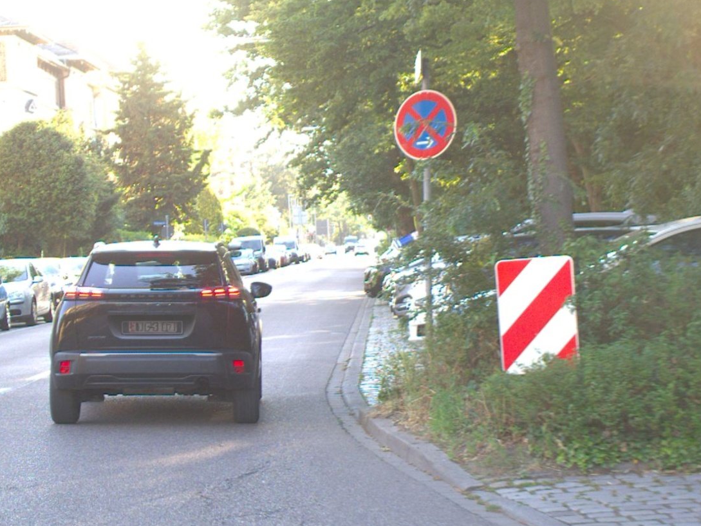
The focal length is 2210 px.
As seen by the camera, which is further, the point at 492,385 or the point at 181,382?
the point at 181,382

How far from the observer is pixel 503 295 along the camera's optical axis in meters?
16.7

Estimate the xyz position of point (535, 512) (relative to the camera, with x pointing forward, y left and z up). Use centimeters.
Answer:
(1267, -106, -141)

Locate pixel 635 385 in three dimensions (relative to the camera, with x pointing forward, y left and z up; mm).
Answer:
(14325, -1830, -783)

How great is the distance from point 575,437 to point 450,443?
1480 mm

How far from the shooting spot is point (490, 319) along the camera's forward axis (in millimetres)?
16700

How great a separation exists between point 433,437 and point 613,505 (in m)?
3.37

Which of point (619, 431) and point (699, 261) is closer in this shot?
point (619, 431)

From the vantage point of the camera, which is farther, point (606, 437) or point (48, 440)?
point (48, 440)

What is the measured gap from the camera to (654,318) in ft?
49.6

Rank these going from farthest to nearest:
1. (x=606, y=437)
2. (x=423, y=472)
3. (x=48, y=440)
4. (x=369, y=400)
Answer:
(x=369, y=400) → (x=48, y=440) → (x=423, y=472) → (x=606, y=437)

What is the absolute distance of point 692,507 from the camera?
497 inches

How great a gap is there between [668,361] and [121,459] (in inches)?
164

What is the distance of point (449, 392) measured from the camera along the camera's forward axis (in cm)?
1600

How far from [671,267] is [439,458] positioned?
108 inches

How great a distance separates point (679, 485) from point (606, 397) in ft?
2.39

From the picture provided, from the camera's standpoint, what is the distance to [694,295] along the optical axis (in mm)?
14789

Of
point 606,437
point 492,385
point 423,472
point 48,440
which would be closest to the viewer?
point 606,437

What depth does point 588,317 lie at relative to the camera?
1468 centimetres

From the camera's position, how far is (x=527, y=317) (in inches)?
580

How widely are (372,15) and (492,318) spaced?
4399cm

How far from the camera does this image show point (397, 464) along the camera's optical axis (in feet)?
50.1

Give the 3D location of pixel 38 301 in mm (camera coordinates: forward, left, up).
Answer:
(46876, 6658, -816)
